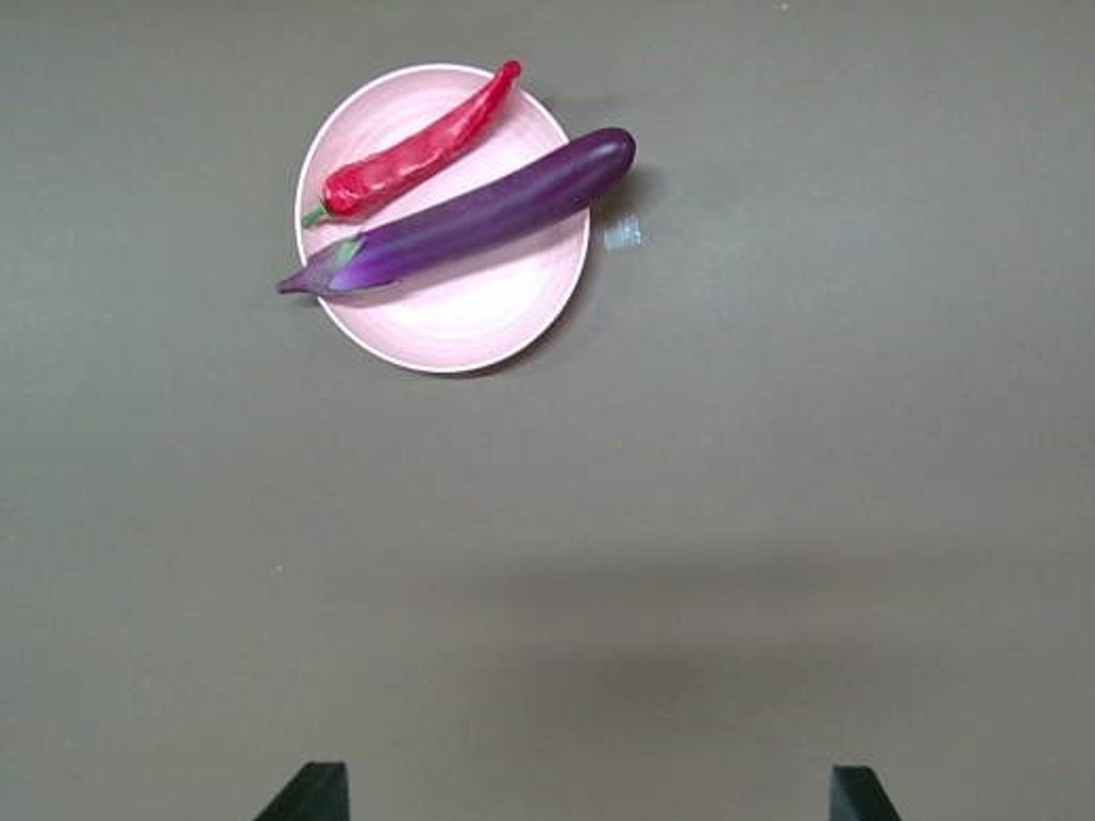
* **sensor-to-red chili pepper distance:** 52.7 cm
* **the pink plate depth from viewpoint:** 55.8 cm
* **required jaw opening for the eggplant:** 3.4 cm
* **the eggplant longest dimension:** 23.2 cm
